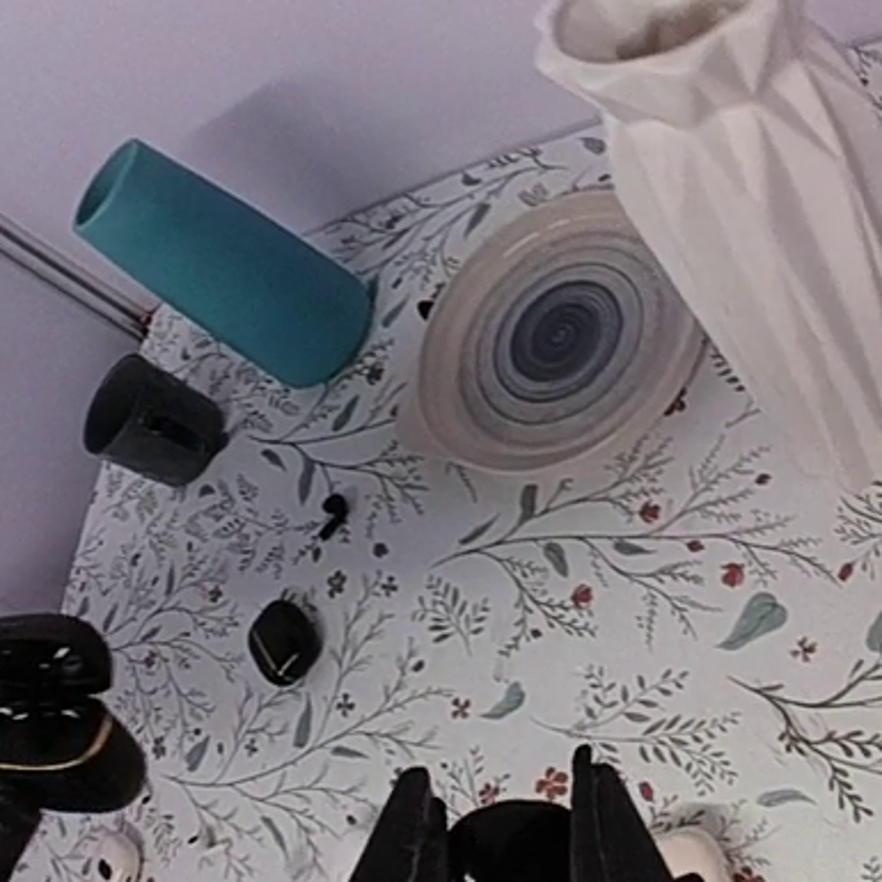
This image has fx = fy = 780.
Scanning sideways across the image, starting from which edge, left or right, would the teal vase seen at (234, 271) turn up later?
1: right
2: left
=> 1
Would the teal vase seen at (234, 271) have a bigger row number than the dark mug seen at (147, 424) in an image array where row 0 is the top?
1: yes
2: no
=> 2
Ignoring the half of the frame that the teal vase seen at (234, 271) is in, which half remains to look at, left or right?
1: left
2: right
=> 2
